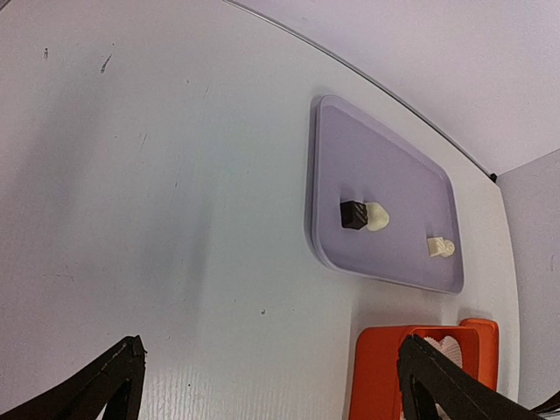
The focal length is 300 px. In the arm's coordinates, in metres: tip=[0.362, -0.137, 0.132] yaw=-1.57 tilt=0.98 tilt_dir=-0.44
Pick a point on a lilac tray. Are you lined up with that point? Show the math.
Lilac tray: pixel (364, 162)
Going straight down, the gripper lands at: (177, 339)
Offset right in the picture ~ 0.206 m
Offset up in the picture ~ 0.203 m
Picture right, in the arm's axes = (cos(yaw), sin(yaw)) = (cos(-1.57), sin(-1.57)) = (0.001, -1.000)
Picture up, in the arm's axes = (-sin(yaw), cos(yaw)) = (1.000, 0.001)
Move = offset right * picture right + offset up * picture up = 0.206 * (0.001, -1.000) + 0.203 * (1.000, 0.001) = (0.203, -0.206) m
Goal = tip + move = (0.362, -0.137) + (0.203, -0.206) = (0.565, -0.343) m
Length of the move = sqrt(0.203**2 + (-0.206)**2) = 0.289 m
Lined up (within 0.02 m)? 0.289 >= 0.02, so no
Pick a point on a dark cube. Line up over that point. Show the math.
Dark cube: pixel (353, 212)
Going straight down, the gripper lands at: (177, 339)
Offset right in the picture ~ 0.162 m
Offset up in the picture ~ 0.124 m
Picture right, in the arm's axes = (cos(yaw), sin(yaw)) = (cos(-1.57), sin(-1.57)) = (0.001, -1.000)
Picture up, in the arm's axes = (-sin(yaw), cos(yaw)) = (1.000, 0.001)
Move = offset right * picture right + offset up * picture up = 0.162 * (0.001, -1.000) + 0.124 * (1.000, 0.001) = (0.124, -0.162) m
Goal = tip + move = (0.362, -0.137) + (0.124, -0.162) = (0.486, -0.299) m
Length of the move = sqrt(0.124**2 + (-0.162)**2) = 0.204 m
Lined up before moving (within 0.02 m)? 0.204 >= 0.02, so no
